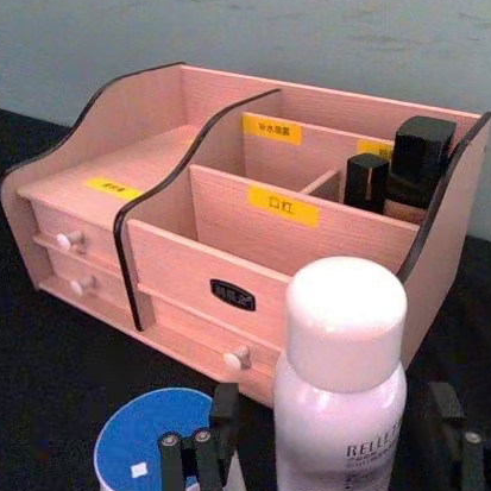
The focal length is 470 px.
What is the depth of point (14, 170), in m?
0.318
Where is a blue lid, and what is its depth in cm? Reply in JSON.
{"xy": [126, 454], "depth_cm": 18.7}
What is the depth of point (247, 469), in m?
0.244
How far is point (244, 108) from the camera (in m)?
0.341
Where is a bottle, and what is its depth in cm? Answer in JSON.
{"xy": [340, 389], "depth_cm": 13.3}
